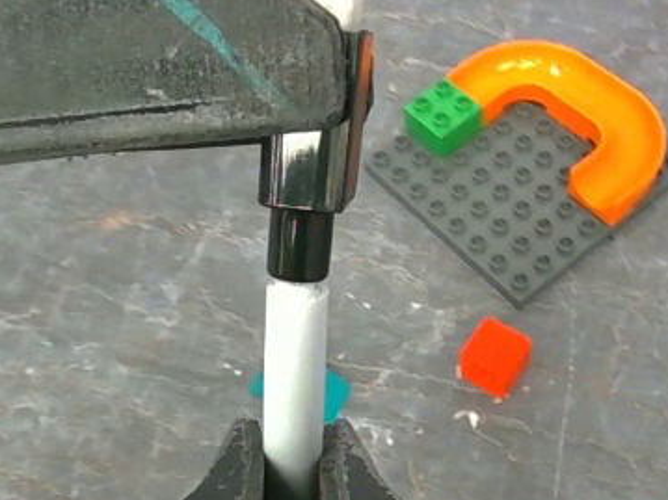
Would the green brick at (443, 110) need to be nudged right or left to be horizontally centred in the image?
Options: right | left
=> left
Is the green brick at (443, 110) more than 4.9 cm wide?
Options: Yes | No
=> No
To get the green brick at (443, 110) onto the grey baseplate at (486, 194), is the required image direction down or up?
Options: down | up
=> down
